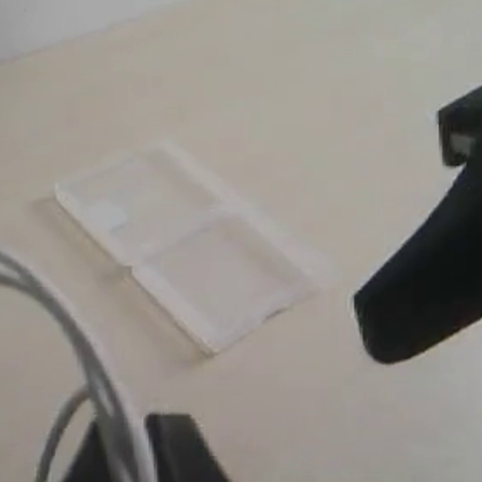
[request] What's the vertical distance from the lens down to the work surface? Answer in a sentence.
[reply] The camera is 17.6 in above the work surface.
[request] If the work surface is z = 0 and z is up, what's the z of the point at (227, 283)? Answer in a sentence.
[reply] Relative to the work surface, the height of the point at (227, 283) is 0.0 in.
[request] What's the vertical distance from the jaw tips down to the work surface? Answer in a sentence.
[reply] The tool tip's height over the work surface is 13.3 in.
